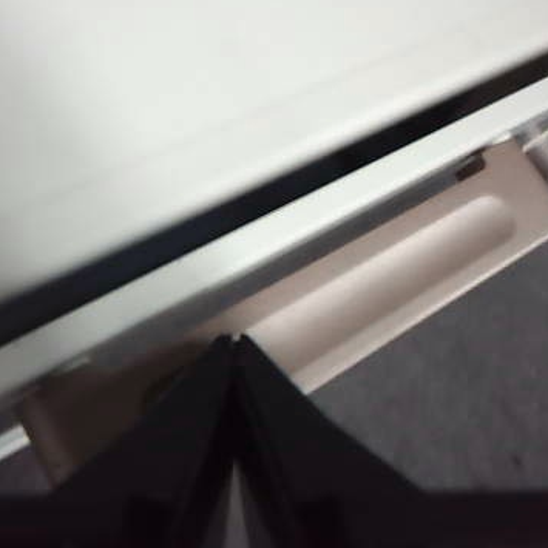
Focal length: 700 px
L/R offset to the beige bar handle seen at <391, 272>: 3.3 cm right
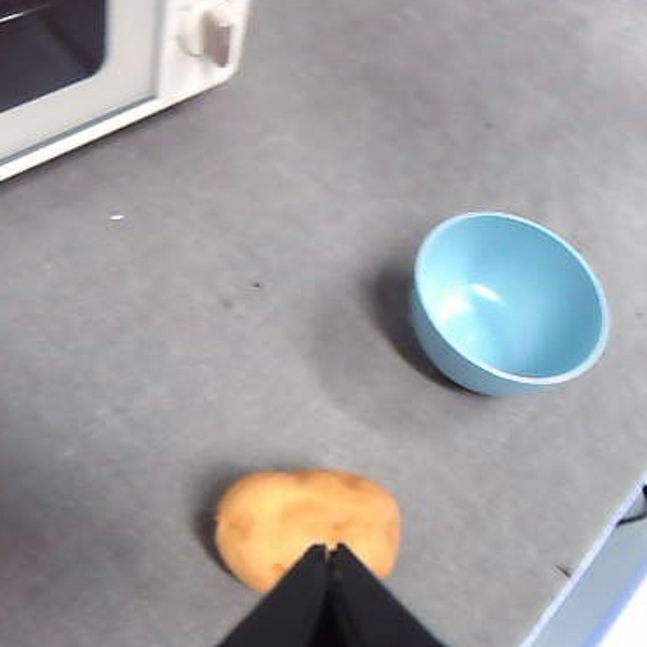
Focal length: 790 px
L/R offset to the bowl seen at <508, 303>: 11.8 cm right
